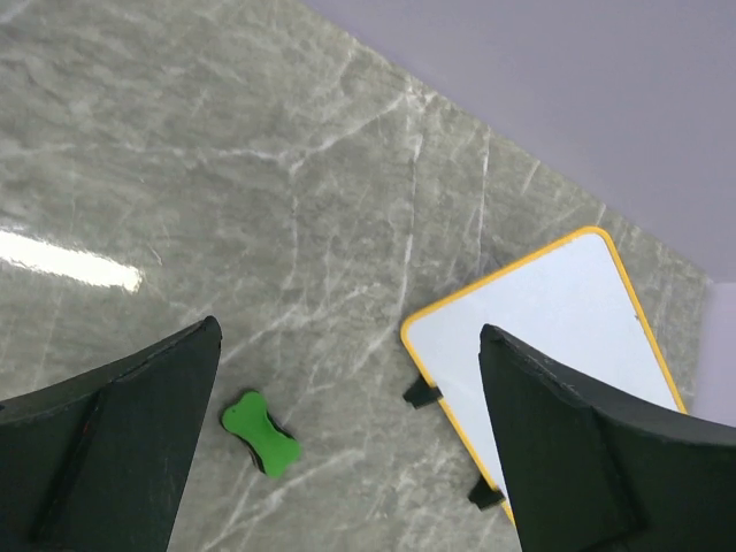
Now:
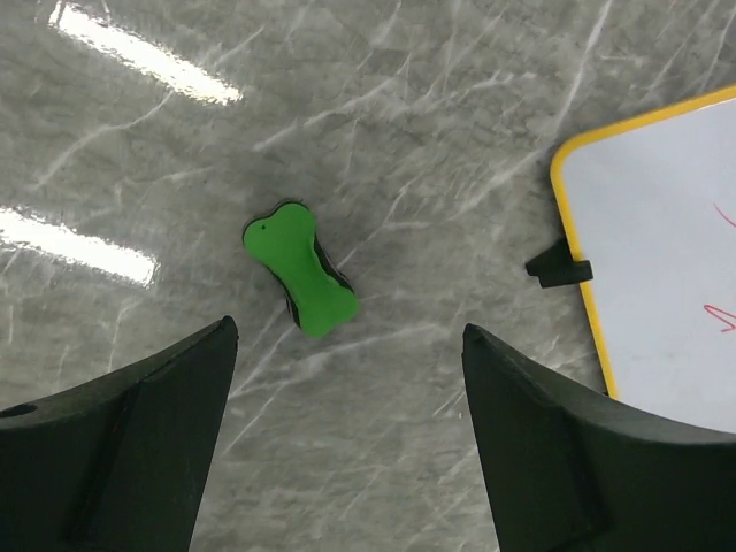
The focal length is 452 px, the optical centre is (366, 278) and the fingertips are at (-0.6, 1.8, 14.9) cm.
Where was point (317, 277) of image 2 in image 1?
[271, 435]
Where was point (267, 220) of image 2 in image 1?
[235, 405]
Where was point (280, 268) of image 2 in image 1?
[246, 434]
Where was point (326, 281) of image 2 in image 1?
[277, 436]
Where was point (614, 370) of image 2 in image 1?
[478, 454]
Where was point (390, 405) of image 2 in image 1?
[334, 519]
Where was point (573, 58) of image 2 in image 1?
[398, 269]
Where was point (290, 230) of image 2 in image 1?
[250, 409]
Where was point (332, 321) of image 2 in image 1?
[285, 463]
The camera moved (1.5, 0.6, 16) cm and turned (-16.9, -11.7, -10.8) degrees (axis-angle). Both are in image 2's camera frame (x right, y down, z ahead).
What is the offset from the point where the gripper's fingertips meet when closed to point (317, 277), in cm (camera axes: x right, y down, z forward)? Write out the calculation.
Match in image 1: (271, 435)
Lens distortion: small
With the camera's turn undone = (271, 435) rotated by (16.9, 11.7, 10.8) degrees = (354, 284)
Disparity in x = 354 - 317 = 37 px
Pixels from centre = 354 - 366 = -12 px
Depth = (focal length · move right - pixels from centre · move ahead) / disparity = (452 · 1.5 - (-12) · 16) / 37 = (678 - (-192)) / 37 = 870 / 37 = 23.5 cm
Right of the camera = (x - centre x) · depth / focal length = (317 - 366) · 23.5 / 452 = -2.5 cm
Down from the camera = (y - centre y) · depth / focal length = (277 - 278) · 23.5 / 452 = -0.1 cm
Offset = (right, down, depth) - fingertips = (-2.5, -0.1, 23.5) - (-0.6, 1.8, 14.9) = (-1.9, -1.9, 8.6) cm
Between the fingers? no
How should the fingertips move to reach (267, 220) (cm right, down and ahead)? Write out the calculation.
Match in image 1: (235, 405)
Lens distortion: small
With the camera's turn undone = (235, 405) rotated by (16.9, 11.7, 10.8) degrees = (326, 250)
Disparity in x = 326 - 267 = 59 px
Pixels from centre = 326 - 366 = -40 px
Depth = (focal length · move right - pixels from centre · move ahead) / disparity = (452 · 1.5 - (-40) · 16) / 59 = (678 - (-640)) / 59 = 1318 / 59 = 22.3 cm
Right of the camera = (x - centre x) · depth / focal length = (267 - 366) · 22.3 / 452 = -4.9 cm
Down from the camera = (y - centre y) · depth / focal length = (220 - 278) · 22.3 / 452 = -2.9 cm
Offset = (right, down, depth) - fingertips = (-4.9, -2.9, 22.3) - (-0.6, 1.8, 14.9) = (-4.3, -4.7, 7.4) cm
Between the fingers? no
